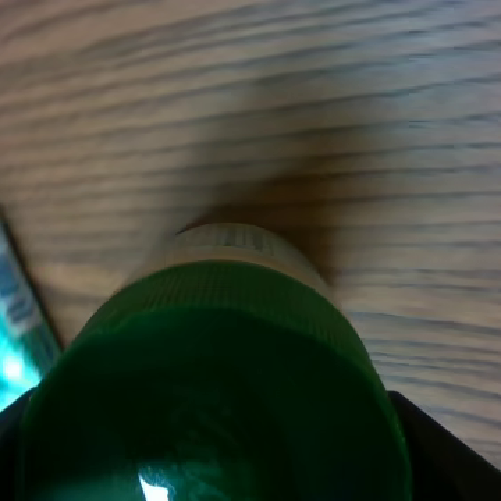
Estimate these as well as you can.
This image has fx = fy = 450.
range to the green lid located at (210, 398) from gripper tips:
3.0 cm.
